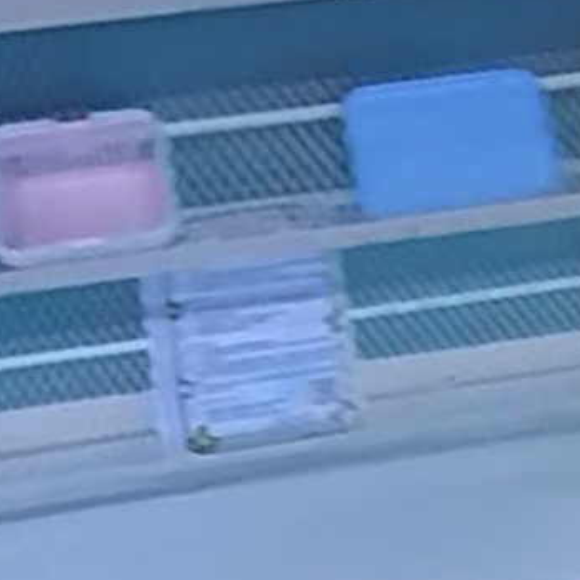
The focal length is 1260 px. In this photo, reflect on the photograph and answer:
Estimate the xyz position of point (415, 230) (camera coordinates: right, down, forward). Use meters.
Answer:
(0.125, -0.059, 1.242)

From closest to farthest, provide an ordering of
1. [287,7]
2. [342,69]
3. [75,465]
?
[287,7] < [342,69] < [75,465]

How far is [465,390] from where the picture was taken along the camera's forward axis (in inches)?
64.66

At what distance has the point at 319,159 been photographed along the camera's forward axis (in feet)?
4.17

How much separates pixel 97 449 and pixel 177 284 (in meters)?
0.32

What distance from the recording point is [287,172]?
1288 millimetres

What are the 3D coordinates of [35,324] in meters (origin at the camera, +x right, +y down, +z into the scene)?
(-0.268, 0.036, 1.358)

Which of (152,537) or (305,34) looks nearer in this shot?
(305,34)

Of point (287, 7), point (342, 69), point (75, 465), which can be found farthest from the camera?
point (75, 465)

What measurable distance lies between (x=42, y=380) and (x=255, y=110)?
411mm

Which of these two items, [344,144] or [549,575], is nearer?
[344,144]

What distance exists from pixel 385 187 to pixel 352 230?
0.09 metres

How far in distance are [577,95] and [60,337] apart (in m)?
0.60

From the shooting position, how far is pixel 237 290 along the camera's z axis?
1.38 m

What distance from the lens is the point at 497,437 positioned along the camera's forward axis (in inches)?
64.03

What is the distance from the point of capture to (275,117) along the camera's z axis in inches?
48.57

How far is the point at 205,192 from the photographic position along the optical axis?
4.269 feet

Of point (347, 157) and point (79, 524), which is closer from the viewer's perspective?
point (347, 157)

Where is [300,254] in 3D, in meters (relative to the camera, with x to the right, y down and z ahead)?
(0.012, -0.038, 1.343)

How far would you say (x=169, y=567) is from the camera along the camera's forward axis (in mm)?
1649

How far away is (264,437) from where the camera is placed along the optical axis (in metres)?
1.38

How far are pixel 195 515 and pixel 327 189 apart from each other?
1.767 feet

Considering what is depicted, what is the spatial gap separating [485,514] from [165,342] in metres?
0.51
